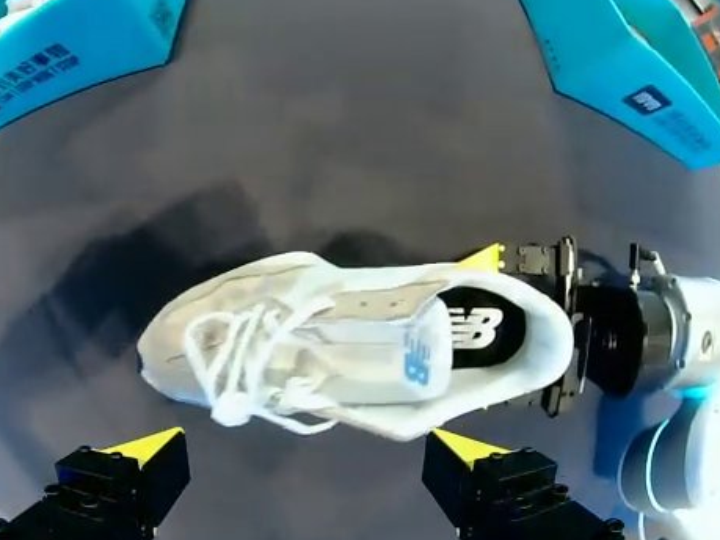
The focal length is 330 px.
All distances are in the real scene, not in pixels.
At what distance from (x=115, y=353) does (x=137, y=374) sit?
0.097 ft

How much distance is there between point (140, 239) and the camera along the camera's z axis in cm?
24.0

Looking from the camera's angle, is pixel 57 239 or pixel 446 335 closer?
pixel 446 335

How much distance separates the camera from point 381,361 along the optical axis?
0.537ft

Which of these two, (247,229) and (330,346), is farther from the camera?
(247,229)

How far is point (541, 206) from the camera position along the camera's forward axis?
282 mm

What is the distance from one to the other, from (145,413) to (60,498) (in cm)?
24.7

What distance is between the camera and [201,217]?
247mm

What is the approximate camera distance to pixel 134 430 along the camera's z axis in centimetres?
23.5

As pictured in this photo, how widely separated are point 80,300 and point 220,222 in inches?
6.43

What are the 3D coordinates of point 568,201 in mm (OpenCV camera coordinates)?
(215, -74, 287)

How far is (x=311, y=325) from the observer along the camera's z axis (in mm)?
162

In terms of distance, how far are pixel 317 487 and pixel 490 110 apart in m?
0.388

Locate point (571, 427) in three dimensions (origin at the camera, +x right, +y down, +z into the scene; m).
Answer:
(0.246, 0.162, 0.286)

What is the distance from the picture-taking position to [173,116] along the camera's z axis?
24.4 centimetres

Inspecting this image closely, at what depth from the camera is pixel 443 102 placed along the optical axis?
273 millimetres

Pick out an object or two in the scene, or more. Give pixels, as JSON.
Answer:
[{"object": "laces", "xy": [250, 372]}]

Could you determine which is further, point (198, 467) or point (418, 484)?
point (418, 484)
